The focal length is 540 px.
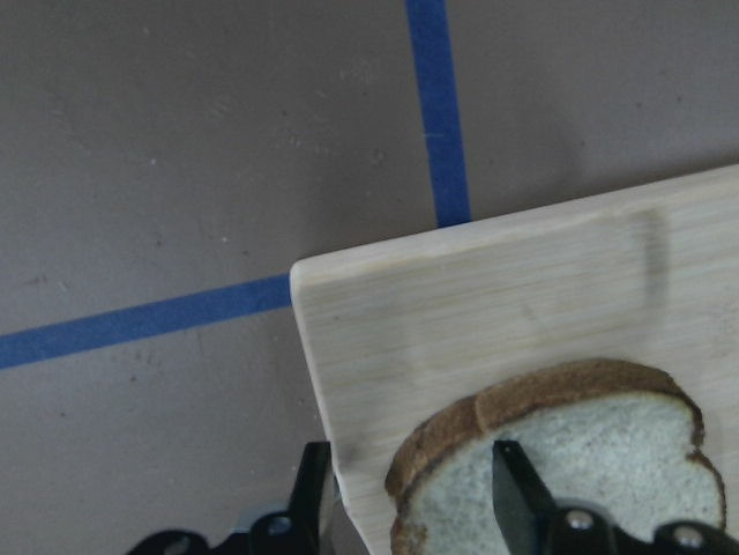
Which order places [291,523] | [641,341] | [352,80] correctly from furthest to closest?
[641,341] > [352,80] > [291,523]

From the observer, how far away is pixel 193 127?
0.136 metres

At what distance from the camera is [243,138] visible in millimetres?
138

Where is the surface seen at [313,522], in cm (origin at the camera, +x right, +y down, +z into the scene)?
(-1.3, 5.3, 11.7)

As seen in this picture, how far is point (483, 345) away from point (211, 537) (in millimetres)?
114

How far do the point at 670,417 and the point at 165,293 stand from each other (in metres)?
0.145

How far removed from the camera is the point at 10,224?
13.9cm

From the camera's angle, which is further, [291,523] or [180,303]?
[180,303]

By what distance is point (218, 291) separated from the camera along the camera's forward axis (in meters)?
0.152

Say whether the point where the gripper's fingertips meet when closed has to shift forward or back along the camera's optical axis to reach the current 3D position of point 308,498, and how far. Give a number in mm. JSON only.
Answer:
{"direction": "back", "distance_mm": 36}

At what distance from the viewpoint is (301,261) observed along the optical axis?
0.148m

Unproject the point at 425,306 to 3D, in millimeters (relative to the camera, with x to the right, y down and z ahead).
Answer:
(14, 8, 145)

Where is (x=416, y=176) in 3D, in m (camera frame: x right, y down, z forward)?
(0.012, -0.028, 0.147)

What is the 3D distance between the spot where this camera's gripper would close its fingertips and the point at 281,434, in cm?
4.3

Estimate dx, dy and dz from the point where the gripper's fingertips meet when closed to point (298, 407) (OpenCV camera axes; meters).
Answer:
(-0.035, -0.017, 0.008)

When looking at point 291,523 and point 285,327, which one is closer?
point 291,523

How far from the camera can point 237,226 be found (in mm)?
146

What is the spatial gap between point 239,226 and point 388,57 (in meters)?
0.059

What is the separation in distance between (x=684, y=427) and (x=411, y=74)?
0.123 meters

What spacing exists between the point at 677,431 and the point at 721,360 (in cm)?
3.0

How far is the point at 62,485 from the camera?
16.7 centimetres

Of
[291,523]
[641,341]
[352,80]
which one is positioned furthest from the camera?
[641,341]

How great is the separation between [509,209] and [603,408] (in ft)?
0.198

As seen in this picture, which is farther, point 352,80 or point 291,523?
point 352,80

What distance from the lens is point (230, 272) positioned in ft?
0.493

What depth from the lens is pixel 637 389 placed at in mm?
144

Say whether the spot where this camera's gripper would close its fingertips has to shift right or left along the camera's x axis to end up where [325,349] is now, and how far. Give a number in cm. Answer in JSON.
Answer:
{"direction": "left", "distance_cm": 2.4}
